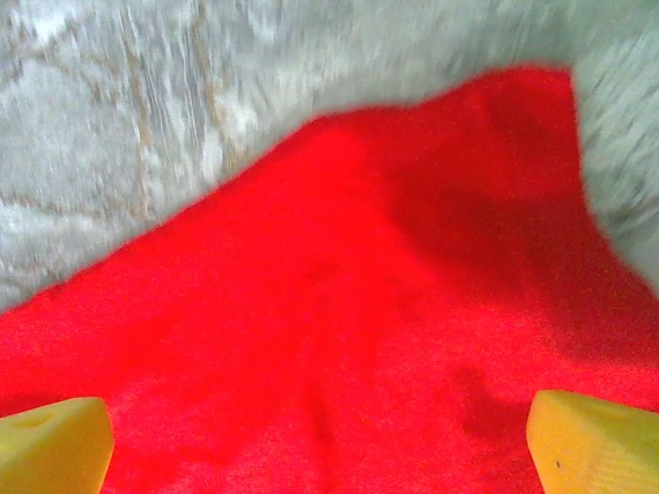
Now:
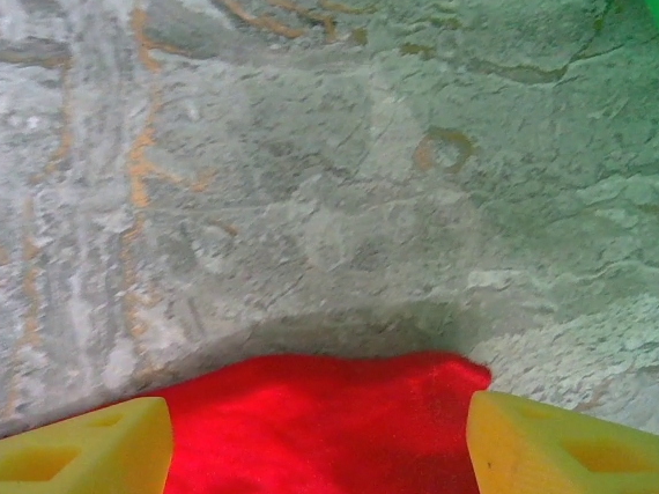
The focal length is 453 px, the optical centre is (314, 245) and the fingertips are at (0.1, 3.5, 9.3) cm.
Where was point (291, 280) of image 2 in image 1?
[342, 34]
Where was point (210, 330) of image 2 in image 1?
[277, 107]
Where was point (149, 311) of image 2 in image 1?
[225, 97]
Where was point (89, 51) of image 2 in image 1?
out of view
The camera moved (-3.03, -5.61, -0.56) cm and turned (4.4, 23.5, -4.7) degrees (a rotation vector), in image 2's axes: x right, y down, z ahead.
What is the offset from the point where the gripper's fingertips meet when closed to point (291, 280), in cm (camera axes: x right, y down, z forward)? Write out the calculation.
In image 1: (342, 34)
Lens distortion: small
With the camera's turn undone = (342, 34) rotated by (-4.4, -23.5, 4.7) degrees = (169, 61)
Disparity in y = 61 - 280 = -219 px
Pixels from centre = 61 - 245 = -184 px
Depth = (focal length * move down - pixels from centre * move ahead) / disparity = (453 * (-5.61) - (-184) * (-0.56)) / (-219) = (-2541.33 - 103.04) / (-219) = -2644.37 / (-219) = 12.1 cm
Right of the camera = (x - centre x) * depth / focal length = (291 - 314) * 12.1 / 453 = -0.6 cm
Down from the camera = (y - centre y) * depth / focal length = (280 - 245) * 12.1 / 453 = 0.9 cm
From the fingertips = (right, down, depth) - fingertips = (-0.6, 0.9, 12.1) - (0.1, 3.5, 9.3) = (-0.7, -2.6, 2.8) cm
Would closing now pinch that exact spot? no
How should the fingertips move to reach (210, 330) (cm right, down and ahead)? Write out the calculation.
In image 1: (277, 107)
Lens distortion: small
With the camera's turn undone = (277, 107) rotated by (-4.4, -23.5, 4.7) degrees = (87, 119)
Disparity in y = 119 - 330 = -211 px
Pixels from centre = 119 - 245 = -126 px
Depth = (focal length * move down - pixels from centre * move ahead) / disparity = (453 * (-5.61) - (-126) * (-0.56)) / (-211) = (-2541.33 - 70.56) / (-211) = -2611.89 / (-211) = 12.4 cm
Right of the camera = (x - centre x) * depth / focal length = (210 - 314) * 12.4 / 453 = -2.8 cm
Down from the camera = (y - centre y) * depth / focal length = (330 - 245) * 12.4 / 453 = 2.3 cm
From the fingertips = (right, down, depth) - fingertips = (-2.8, 2.3, 12.4) - (0.1, 3.5, 9.3) = (-2.9, -1.2, 3.1) cm
Would closing now pinch that exact spot? no
